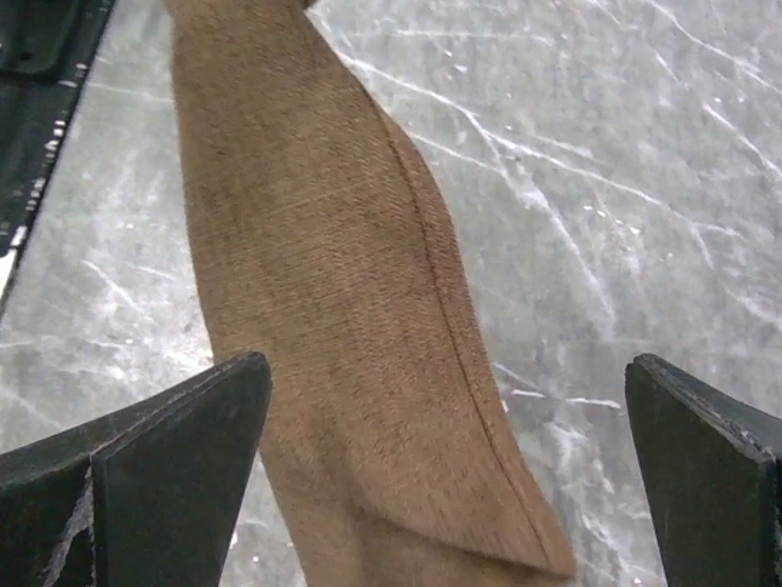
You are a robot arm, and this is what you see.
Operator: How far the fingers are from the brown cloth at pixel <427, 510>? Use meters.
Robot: 0.063
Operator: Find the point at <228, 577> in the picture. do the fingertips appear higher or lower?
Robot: higher
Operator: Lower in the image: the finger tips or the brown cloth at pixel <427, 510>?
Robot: the brown cloth at pixel <427, 510>
